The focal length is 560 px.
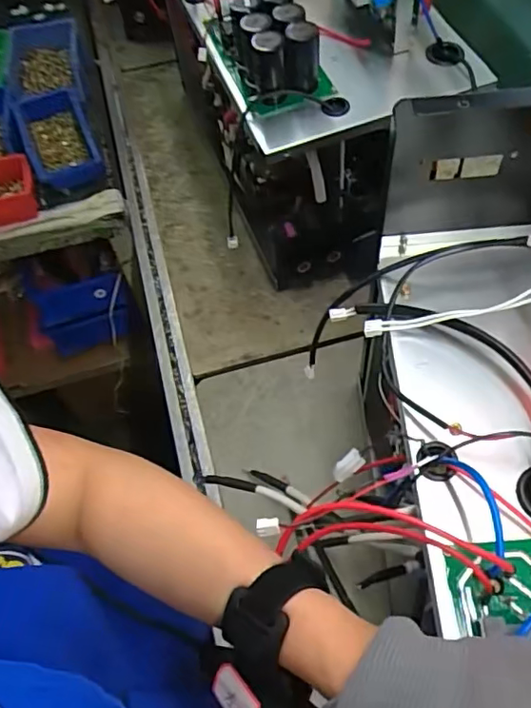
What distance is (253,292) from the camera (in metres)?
0.810

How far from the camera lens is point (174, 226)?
0.883 metres

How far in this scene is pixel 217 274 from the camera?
835 millimetres

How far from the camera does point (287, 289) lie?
2.634 ft

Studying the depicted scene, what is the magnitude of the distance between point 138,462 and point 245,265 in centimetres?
52.3

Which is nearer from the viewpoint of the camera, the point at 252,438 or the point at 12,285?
the point at 252,438

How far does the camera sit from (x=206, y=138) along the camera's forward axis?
946mm

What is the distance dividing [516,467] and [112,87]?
0.998 metres

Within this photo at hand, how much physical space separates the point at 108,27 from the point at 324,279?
2.436ft

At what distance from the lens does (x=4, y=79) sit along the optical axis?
0.954m

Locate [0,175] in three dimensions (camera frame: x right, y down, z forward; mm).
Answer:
(-399, -269, 873)

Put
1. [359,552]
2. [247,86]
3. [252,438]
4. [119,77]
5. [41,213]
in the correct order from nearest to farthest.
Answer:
1. [359,552]
2. [247,86]
3. [252,438]
4. [41,213]
5. [119,77]

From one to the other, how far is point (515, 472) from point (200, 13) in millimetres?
656

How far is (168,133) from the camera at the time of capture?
99.3cm

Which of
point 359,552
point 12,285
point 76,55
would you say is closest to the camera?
point 359,552

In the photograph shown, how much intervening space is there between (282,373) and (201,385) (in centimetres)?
10.8

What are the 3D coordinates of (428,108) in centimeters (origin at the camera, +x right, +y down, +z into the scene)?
(11.1, -16.7, 38.3)

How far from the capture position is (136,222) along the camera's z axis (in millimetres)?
895

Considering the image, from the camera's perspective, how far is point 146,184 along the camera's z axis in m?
0.941

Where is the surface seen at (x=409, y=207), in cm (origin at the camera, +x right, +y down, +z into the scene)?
(13.0, -13.1, 50.6)

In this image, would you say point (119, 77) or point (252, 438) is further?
point (119, 77)

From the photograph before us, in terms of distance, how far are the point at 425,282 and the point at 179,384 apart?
37.7cm

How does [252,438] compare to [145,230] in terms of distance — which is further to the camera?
[145,230]
